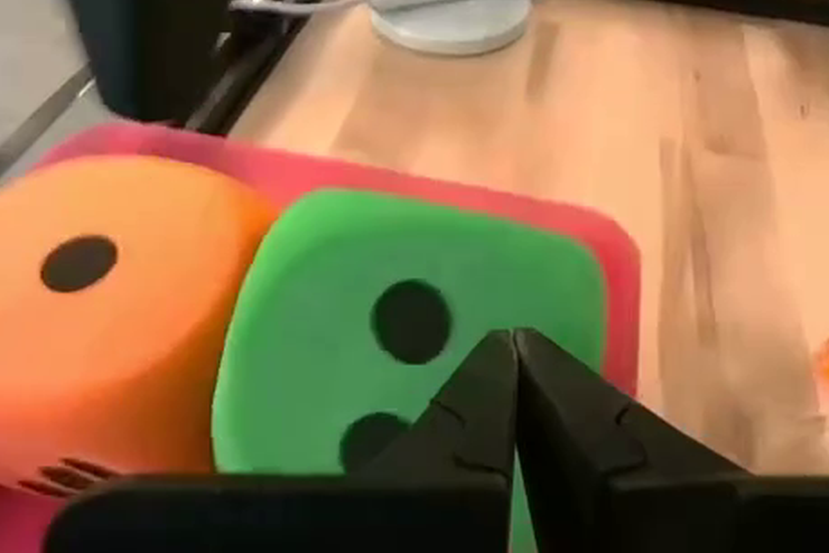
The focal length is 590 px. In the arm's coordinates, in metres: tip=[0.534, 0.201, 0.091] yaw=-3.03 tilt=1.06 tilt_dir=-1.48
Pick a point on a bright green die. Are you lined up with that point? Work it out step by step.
Bright green die: pixel (418, 351)
Spot straight below the gripper: (480, 514)
Gap right in the picture ≈ -0.018 m
Gap up in the picture ≈ 0.007 m
Picture right, in the arm's axes = (cos(yaw), sin(yaw)) = (cos(-3.03), sin(-3.03)) = (-0.994, -0.111)
Picture up, in the arm's axes = (-sin(yaw), cos(yaw)) = (0.111, -0.994)
Move = gap right * picture right + gap up * picture up = -0.018 * (-0.994, -0.111) + 0.007 * (0.111, -0.994) = (0.019, -0.005) m
New position = tip + move = (0.534, 0.201) + (0.019, -0.005) = (0.553, 0.196) m
Length of the move = sqrt(0.019^2 + (-0.005)^2) = 0.01965 m
Lined up (within 0.02 m)? 0.01965 < 0.02, so yes
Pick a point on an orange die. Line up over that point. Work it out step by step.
Orange die: pixel (76, 324)
Spot straight below the gripper: (480, 514)
Gap right in the picture ≈ -0.095 m
Gap up in the picture ≈ 0.015 m
Picture right, in the arm's axes = (cos(yaw), sin(yaw)) = (cos(-3.03), sin(-3.03)) = (-0.994, -0.111)
Picture up, in the arm's axes = (-sin(yaw), cos(yaw)) = (0.111, -0.994)
Move = gap right * picture right + gap up * picture up = -0.095 * (-0.994, -0.111) + 0.015 * (0.111, -0.994) = (0.096, -0.004) m
New position = tip + move = (0.534, 0.201) + (0.096, -0.004) = (0.630, 0.197) m
Length of the move = sqrt(0.096^2 + (-0.004)^2) = 0.096 m
Lined up before moving (within 0.02 m)? 0.096 >= 0.02, so no
